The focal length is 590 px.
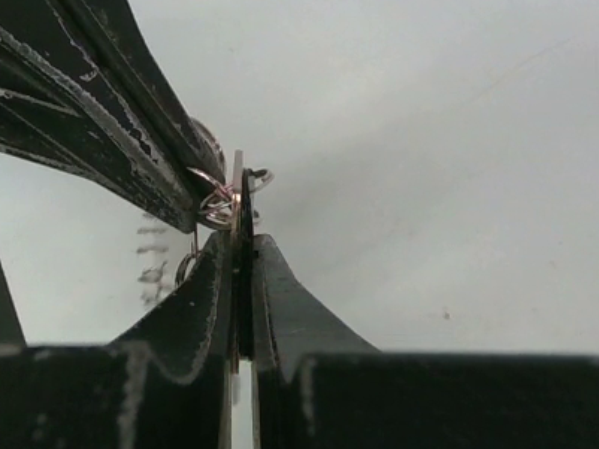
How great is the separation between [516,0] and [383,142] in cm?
19.5

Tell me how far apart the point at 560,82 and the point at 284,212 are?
25.1 cm

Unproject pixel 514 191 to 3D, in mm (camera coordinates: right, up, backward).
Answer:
(153, 24, -431)

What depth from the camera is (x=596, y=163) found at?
0.448m

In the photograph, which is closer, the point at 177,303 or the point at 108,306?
the point at 177,303

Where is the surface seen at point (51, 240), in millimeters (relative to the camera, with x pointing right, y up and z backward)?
(-166, -11, -378)

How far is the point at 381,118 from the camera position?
443 mm

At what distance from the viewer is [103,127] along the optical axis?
12.3 cm

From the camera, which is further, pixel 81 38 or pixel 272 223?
pixel 272 223

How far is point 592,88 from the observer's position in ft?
1.560

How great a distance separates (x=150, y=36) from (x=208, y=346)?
0.422 m

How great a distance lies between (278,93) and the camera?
1.454 feet

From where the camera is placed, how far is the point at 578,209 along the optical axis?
1.415 ft

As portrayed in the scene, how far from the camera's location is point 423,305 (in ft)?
1.284

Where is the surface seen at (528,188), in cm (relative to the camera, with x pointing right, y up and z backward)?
(16.3, 2.6, -43.3)

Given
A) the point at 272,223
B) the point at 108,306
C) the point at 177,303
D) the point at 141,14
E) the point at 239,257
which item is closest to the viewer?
the point at 177,303

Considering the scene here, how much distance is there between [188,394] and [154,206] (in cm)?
10.1

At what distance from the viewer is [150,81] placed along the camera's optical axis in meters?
0.125

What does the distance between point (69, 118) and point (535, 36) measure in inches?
17.97

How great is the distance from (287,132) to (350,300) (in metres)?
0.132

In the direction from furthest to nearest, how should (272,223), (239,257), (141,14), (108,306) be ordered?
1. (141,14)
2. (272,223)
3. (108,306)
4. (239,257)

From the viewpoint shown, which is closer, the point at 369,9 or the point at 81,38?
the point at 81,38

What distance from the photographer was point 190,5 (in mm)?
468
